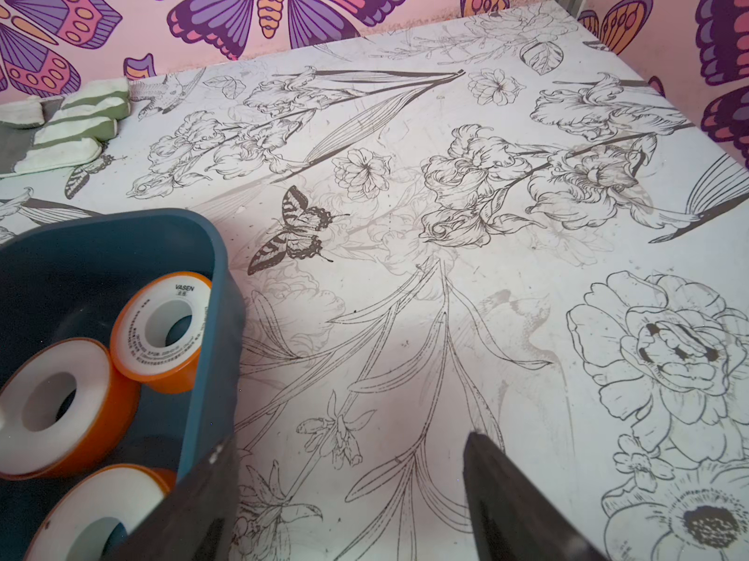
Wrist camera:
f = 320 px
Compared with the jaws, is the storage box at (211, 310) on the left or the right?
Left
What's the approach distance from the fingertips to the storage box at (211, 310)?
0.070 meters
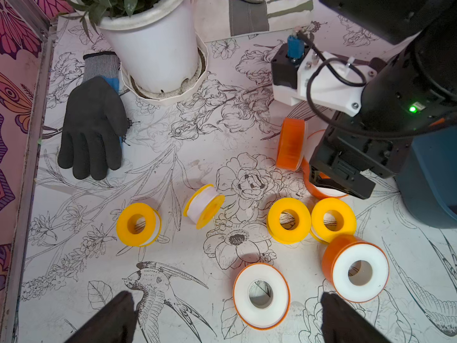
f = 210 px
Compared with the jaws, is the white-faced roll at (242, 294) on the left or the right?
Right
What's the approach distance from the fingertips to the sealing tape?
0.177 meters
